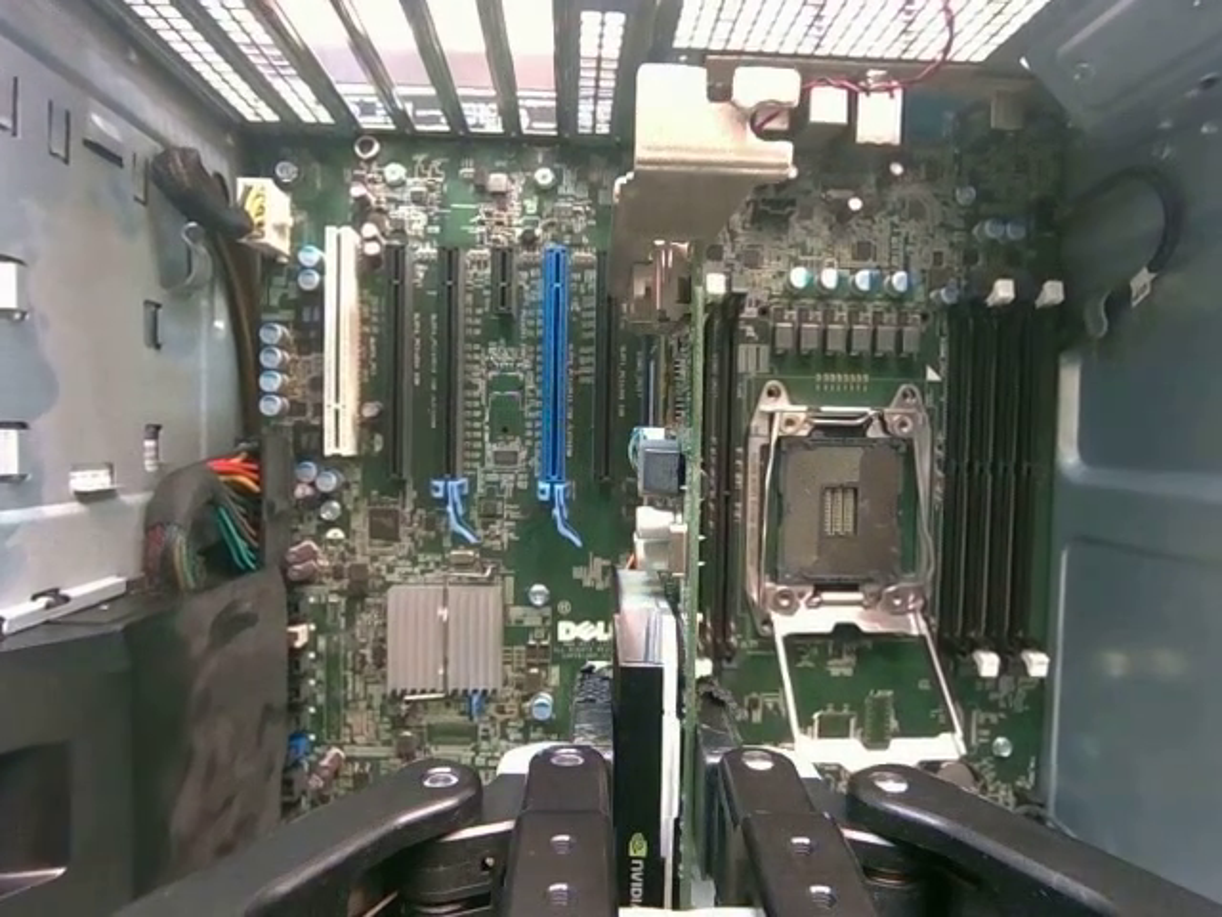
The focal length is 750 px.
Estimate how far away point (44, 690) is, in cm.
16.5
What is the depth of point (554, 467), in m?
0.295
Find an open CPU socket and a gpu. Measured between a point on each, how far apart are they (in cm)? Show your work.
Open CPU socket: at (842, 505), depth: about 30.5 cm
Gpu: at (646, 726), depth: about 12.5 cm
Difference across the image: about 9.3 cm
Depth difference = 30.5 - 12.5 = 18.0 cm
Straight-line distance = sqrt(difference across the image^2 + depth difference^2) = sqrt(9.3^2 + 18.0^2) = 20.3 cm
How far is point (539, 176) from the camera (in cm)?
29.4
